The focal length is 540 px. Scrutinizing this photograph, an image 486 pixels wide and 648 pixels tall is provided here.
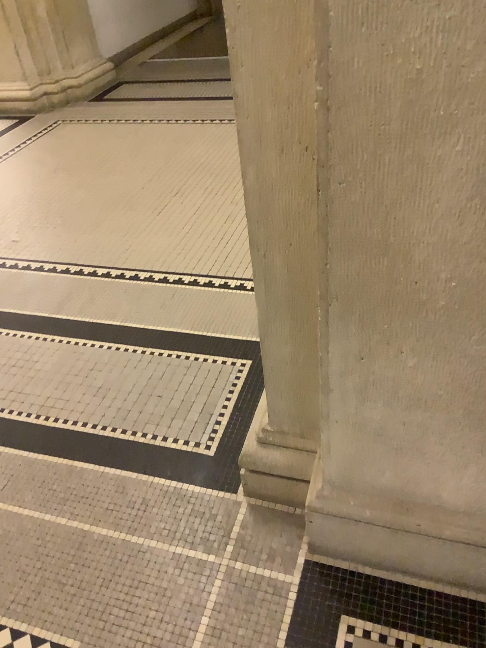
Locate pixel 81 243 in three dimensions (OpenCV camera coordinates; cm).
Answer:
(-92, -42, 308)

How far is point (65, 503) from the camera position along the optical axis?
1.71 meters

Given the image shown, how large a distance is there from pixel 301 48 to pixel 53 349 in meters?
1.80

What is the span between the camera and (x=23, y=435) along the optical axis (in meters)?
1.96

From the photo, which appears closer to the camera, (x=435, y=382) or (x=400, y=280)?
(x=400, y=280)

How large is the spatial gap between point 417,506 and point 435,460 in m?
0.17

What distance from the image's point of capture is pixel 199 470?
5.72 feet

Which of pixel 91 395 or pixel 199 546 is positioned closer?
pixel 199 546

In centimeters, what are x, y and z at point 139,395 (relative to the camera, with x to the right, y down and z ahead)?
(-39, 30, 206)

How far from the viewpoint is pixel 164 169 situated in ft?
12.5

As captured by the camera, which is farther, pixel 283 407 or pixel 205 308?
pixel 205 308

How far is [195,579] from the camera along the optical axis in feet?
4.80

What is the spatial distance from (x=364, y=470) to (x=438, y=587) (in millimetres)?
412

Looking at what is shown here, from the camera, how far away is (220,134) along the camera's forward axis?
14.1 ft

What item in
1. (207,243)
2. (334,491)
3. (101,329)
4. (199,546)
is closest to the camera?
(334,491)

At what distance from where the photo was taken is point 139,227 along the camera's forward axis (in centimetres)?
314

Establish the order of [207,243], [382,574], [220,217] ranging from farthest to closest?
[220,217]
[207,243]
[382,574]

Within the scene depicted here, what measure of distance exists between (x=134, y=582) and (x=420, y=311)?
43.0 inches

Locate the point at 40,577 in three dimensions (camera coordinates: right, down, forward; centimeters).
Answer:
(-57, 73, 152)

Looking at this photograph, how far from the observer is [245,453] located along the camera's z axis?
155cm

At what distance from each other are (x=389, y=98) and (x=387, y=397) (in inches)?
23.4

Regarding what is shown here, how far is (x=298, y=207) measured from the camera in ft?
3.62

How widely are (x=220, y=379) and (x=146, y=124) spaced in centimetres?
340
